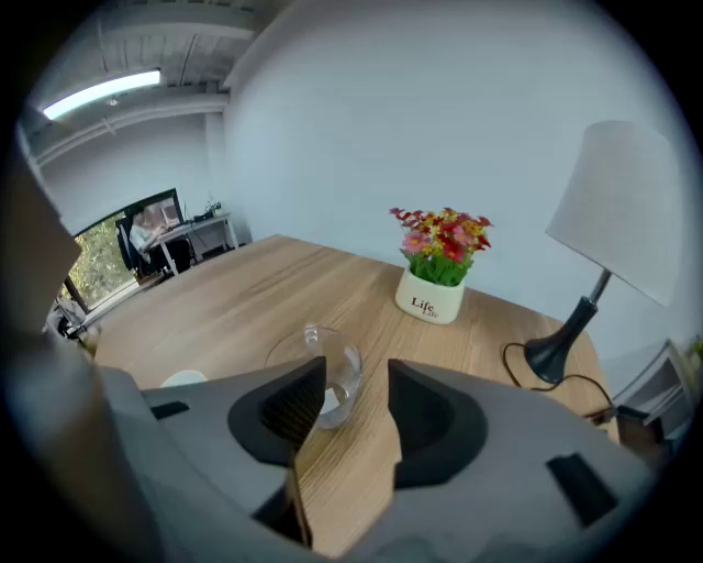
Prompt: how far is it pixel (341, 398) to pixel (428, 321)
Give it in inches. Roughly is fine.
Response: 8 in

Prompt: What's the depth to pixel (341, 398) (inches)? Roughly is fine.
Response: 7 in

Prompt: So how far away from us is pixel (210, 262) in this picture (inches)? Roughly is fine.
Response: 19 in

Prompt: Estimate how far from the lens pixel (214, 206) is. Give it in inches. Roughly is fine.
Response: 66 in

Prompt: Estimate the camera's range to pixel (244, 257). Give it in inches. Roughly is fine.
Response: 20 in

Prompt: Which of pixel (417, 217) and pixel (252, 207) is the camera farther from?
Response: Pixel (252, 207)

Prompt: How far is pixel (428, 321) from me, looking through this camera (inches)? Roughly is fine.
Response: 11 in

